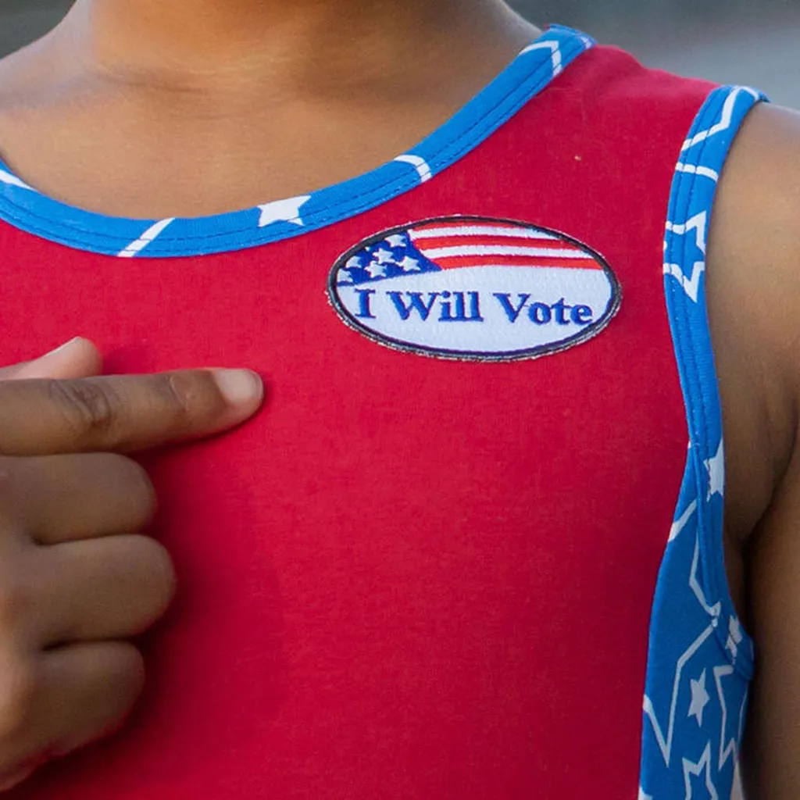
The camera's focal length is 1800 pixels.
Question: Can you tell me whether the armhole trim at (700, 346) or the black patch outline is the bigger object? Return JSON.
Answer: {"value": "armhole trim"}

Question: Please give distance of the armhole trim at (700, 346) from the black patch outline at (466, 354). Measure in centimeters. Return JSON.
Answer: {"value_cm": 5.2}

